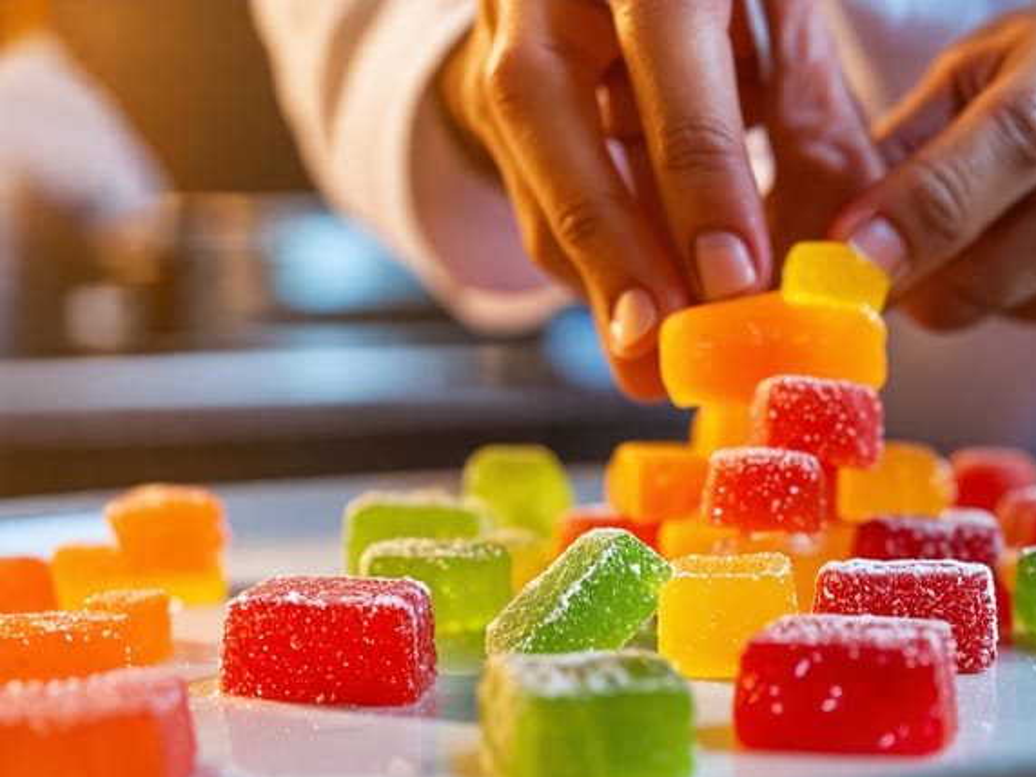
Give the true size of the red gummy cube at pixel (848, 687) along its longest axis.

0.034 m.

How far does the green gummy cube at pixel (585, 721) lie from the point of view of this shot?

0.373 m.

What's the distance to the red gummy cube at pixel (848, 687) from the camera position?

0.399 m.

